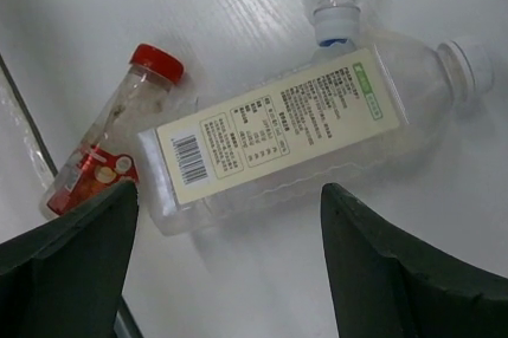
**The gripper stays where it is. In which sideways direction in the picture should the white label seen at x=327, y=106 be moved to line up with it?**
left

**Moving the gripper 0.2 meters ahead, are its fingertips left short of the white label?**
No

